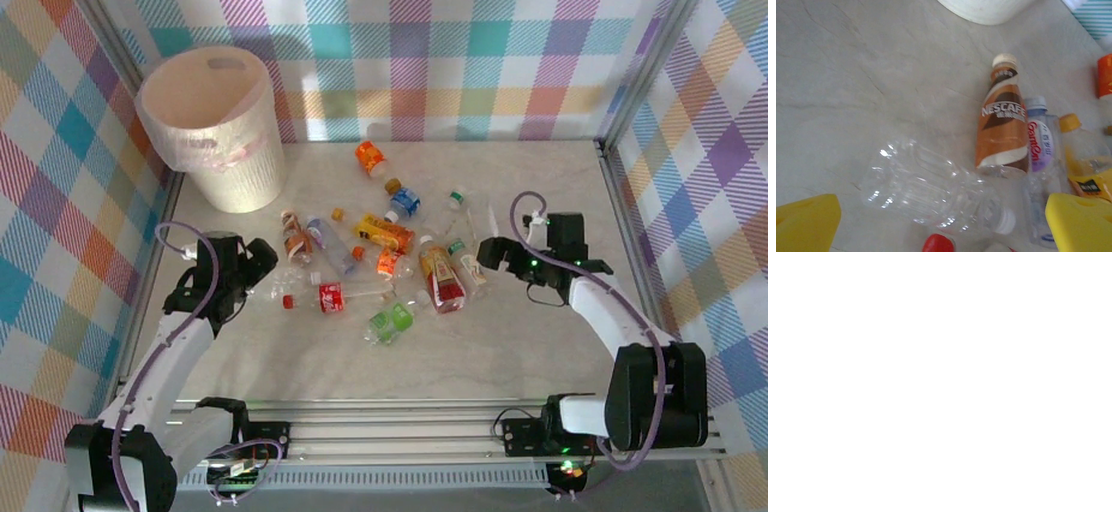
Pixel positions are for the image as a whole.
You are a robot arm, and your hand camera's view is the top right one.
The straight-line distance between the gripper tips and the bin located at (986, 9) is 27.1 centimetres.
